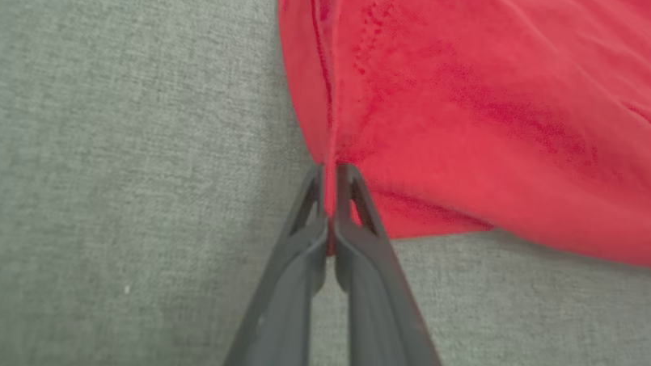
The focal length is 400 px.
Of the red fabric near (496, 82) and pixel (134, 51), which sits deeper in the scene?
The red fabric near (496, 82).
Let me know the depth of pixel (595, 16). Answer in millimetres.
Approx. 204 millimetres.
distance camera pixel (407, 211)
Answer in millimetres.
Approx. 122 millimetres.
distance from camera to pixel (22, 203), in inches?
Approx. 3.4 inches.
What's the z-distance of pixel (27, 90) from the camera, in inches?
Approx. 3.6 inches.
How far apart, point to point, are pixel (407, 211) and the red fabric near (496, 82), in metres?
Approx. 0.053 metres.
